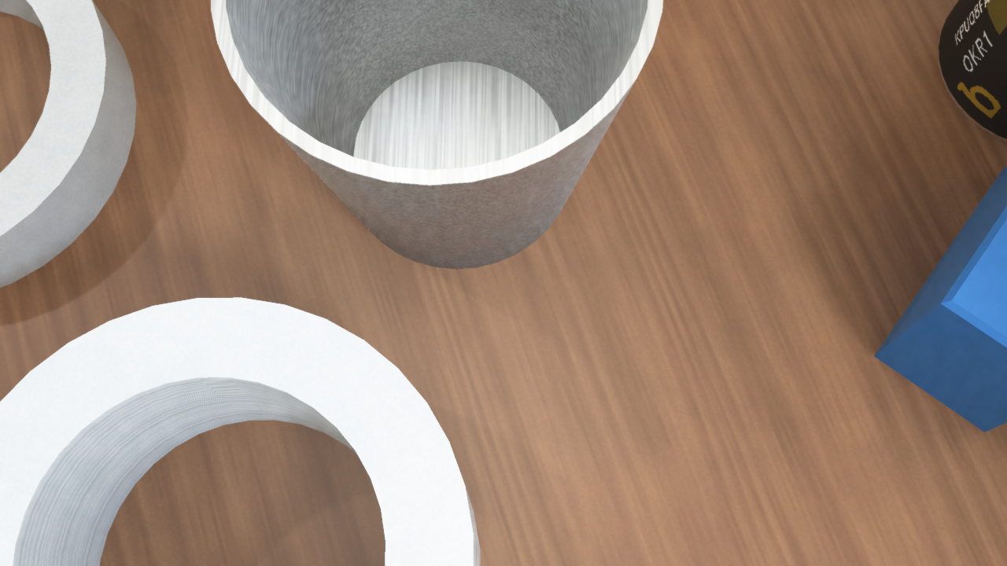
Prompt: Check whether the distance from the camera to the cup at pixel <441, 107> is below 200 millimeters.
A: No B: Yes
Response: A

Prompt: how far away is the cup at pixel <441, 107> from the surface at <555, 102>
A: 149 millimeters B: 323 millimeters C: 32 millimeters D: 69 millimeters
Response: C

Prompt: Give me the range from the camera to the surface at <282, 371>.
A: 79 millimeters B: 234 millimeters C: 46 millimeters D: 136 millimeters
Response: B

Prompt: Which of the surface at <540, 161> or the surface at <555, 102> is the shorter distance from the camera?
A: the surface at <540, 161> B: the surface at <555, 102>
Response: A

